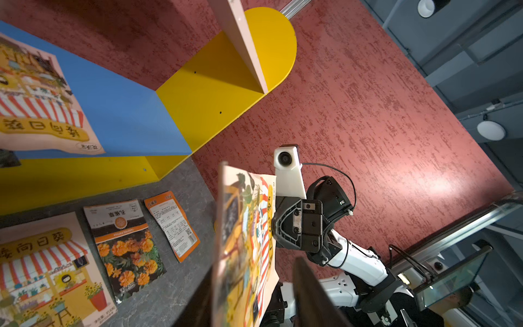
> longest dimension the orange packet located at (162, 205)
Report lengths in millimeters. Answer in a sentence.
In real life, the orange packet located at (162, 205) is about 175 millimeters long.
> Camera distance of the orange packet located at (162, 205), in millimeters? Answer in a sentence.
Relative to the camera, the orange packet located at (162, 205) sits at a depth of 507 millimeters.
